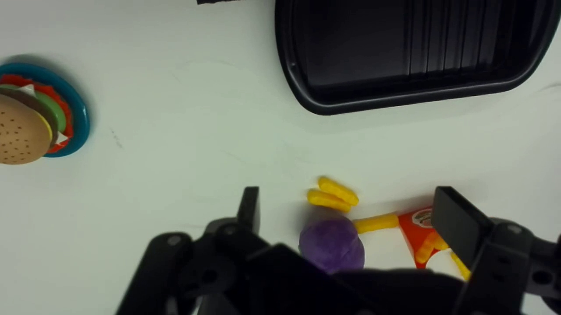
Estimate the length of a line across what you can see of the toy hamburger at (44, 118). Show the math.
Real size ≈ 8.3 cm
Edge pixels: (44, 68), (44, 156)
Apparent size = 156 - 68 = 88 px
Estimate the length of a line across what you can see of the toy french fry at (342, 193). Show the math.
Real size ≈ 5.4 cm
Edge pixels: (318, 181), (358, 201)
Apparent size = √((358 - 318)² + (201 - 181)²) = 45 px
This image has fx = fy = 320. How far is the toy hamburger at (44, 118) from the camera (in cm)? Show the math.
Distance from the camera = focal length × real size / apparent size = 320 × 8.3 / 88 = 30.2 cm
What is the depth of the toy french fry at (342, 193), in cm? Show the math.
Distance from the camera = focal length × real size / apparent size = 320 × 5.4 / 45 = 38.4 cm
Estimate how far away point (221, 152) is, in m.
0.358
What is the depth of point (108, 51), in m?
0.308
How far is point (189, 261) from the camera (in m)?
0.106
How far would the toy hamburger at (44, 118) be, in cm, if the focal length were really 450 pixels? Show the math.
Distance from the camera = focal length × real size / apparent size = 450 × 8.3 / 88 = 42.4 cm
